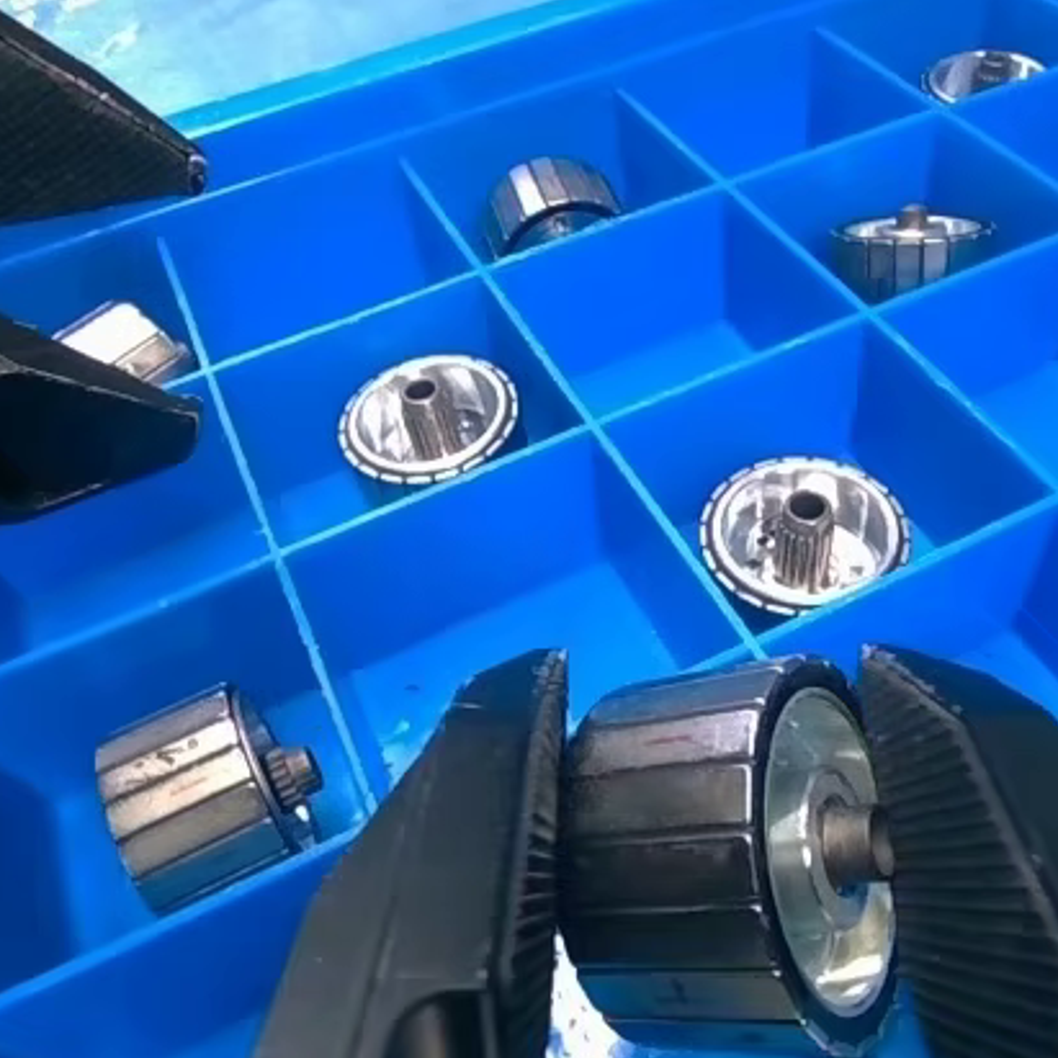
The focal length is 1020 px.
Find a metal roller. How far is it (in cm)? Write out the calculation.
Pixel: (727, 920)
Edges: (728, 670), (728, 1046)
Span in pixels = 1046 − 670 = 376 px
True span ≈ 3.3 cm
Depth = focal length × true span ÷ span in pixels = 1020 × 3.3 ÷ 376 = 9.0 cm
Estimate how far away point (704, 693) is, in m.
0.093
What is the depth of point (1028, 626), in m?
0.174
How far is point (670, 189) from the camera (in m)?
0.230
